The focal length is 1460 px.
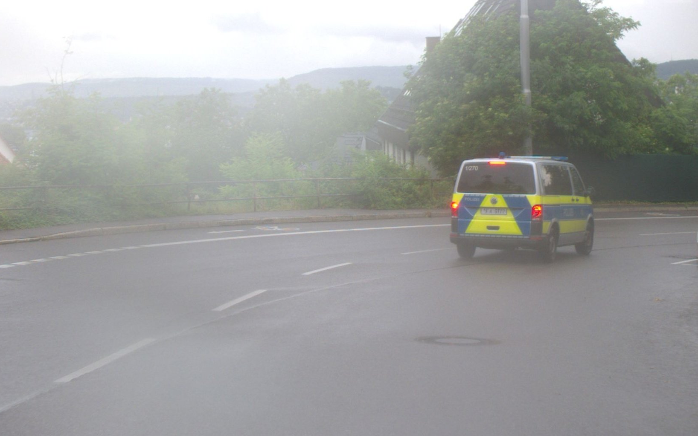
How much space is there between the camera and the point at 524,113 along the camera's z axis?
4693 centimetres

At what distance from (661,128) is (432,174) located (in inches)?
358

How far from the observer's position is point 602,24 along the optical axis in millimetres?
48700

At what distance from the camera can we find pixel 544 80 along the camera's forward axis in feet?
155

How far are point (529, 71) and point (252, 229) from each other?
15.9 metres

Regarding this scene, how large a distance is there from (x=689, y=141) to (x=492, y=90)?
404 inches

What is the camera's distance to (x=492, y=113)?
1847 inches

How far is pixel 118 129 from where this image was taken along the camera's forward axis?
109 ft

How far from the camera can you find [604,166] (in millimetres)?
50329

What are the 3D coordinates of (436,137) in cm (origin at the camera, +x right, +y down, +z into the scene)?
(285, -260, 4763)

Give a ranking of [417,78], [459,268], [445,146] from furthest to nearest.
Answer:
[417,78] > [445,146] > [459,268]

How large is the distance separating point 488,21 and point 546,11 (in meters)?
2.31

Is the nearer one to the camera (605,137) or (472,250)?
(472,250)

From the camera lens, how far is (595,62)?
50.0 m

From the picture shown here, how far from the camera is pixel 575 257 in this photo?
103 feet

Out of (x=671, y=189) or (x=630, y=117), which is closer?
(x=630, y=117)

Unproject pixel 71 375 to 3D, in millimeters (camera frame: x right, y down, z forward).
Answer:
(-2237, 1265, 11768)

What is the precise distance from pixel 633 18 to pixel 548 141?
6.13 meters

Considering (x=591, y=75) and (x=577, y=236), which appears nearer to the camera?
(x=577, y=236)

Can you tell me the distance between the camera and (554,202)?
88.1ft

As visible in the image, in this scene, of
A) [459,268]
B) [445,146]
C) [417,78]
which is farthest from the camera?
[417,78]

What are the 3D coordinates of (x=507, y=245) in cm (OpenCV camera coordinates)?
(288, 49, 2670)

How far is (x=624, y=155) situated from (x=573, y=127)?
4.32 m
